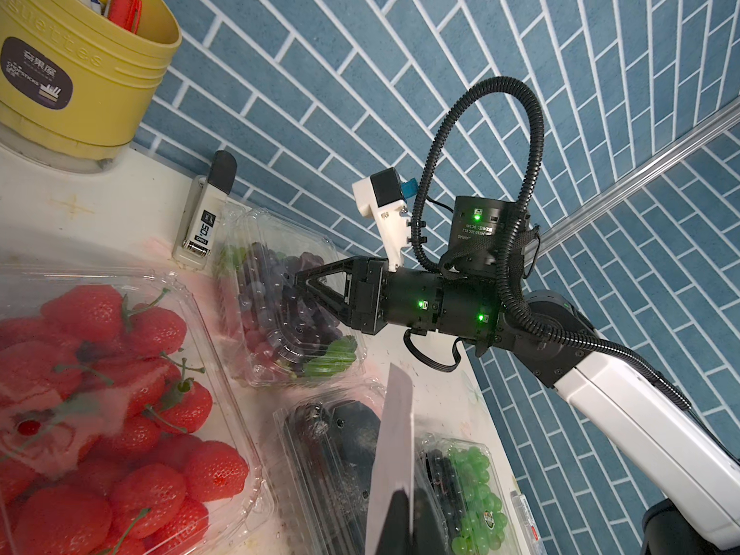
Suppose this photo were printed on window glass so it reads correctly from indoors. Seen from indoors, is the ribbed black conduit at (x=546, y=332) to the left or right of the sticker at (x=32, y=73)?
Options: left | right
right
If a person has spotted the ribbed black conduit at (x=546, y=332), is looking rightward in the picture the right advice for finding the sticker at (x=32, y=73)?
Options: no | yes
no
